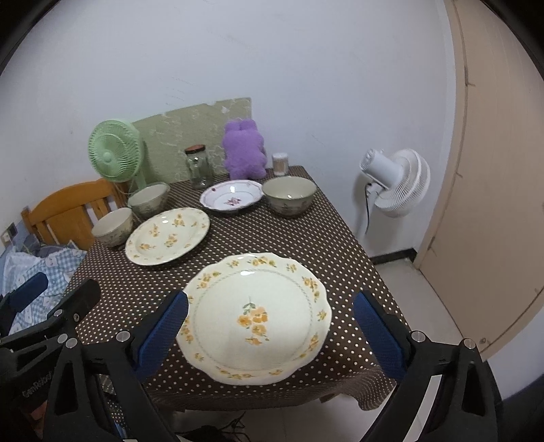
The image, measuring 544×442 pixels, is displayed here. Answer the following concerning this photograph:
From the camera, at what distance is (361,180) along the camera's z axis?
2.835 ft

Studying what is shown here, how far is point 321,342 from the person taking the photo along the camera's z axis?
0.21 metres

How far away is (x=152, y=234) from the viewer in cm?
45.0

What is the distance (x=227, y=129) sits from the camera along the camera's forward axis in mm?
648

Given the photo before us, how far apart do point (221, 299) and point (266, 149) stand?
60.1cm

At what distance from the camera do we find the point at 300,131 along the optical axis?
0.71 metres

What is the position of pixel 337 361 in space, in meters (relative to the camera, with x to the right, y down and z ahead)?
(0.084, 0.162, 0.218)

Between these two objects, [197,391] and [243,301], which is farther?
[243,301]

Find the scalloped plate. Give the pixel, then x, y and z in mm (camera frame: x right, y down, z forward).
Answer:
(255,316), at (-21, 118, 278)

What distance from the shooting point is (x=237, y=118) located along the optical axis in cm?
65.5

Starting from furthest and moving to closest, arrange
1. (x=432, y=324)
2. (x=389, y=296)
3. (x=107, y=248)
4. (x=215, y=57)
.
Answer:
(x=432, y=324) → (x=215, y=57) → (x=107, y=248) → (x=389, y=296)

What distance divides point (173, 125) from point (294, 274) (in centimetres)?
66.9

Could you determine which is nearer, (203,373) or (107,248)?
(203,373)

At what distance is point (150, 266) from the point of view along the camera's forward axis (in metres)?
0.38

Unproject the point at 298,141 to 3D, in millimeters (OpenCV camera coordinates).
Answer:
(107, -344, 732)

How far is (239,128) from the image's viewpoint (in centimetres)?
64.7

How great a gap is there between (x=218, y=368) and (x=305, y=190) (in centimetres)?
41.7

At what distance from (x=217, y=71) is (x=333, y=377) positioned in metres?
0.84
